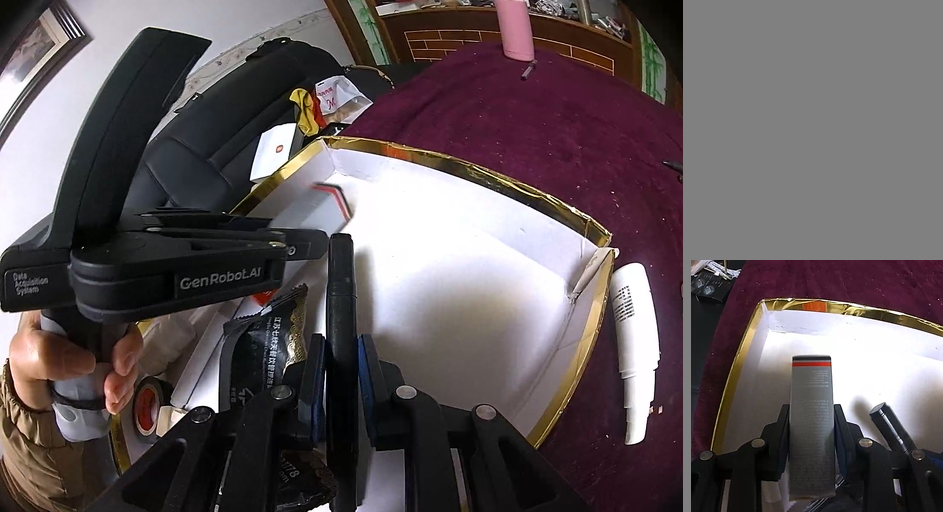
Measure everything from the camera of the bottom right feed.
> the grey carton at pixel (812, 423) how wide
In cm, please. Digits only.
2.7
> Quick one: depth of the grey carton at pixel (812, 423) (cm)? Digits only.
10.0
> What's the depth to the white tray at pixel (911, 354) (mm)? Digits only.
156
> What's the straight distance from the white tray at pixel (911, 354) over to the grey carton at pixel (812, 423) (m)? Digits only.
0.124
